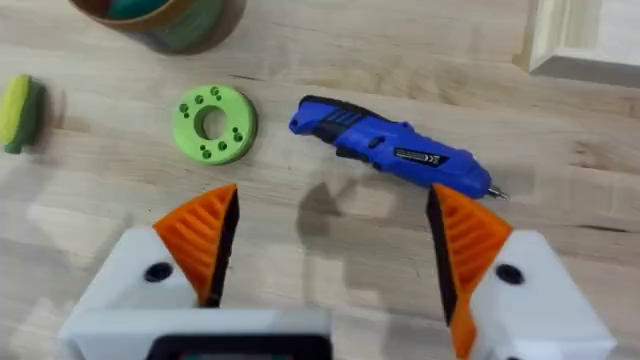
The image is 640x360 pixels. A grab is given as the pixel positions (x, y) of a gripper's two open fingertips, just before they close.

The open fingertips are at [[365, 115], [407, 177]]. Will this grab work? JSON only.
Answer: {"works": false, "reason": "too_narrow"}

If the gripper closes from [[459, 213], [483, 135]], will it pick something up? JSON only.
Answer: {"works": false, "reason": "off_balance"}

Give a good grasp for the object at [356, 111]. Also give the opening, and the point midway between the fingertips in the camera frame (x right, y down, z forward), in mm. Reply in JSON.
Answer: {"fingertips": [[371, 180], [401, 111]], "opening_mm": 71, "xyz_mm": [58, -26, 342]}

